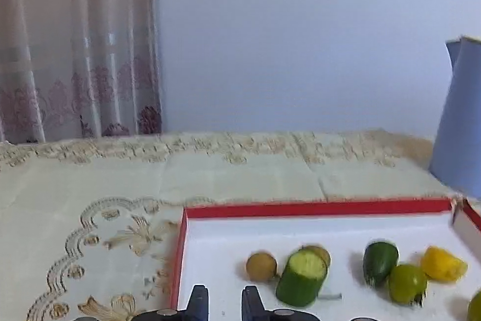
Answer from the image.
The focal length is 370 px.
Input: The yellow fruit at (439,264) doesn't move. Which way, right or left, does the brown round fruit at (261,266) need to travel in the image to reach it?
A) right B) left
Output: A)
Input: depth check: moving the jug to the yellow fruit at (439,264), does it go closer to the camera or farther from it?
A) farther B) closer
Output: B)
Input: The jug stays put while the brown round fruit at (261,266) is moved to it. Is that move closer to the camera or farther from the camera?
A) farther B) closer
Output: A)
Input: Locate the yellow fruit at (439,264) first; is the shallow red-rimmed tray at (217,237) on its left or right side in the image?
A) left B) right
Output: A)
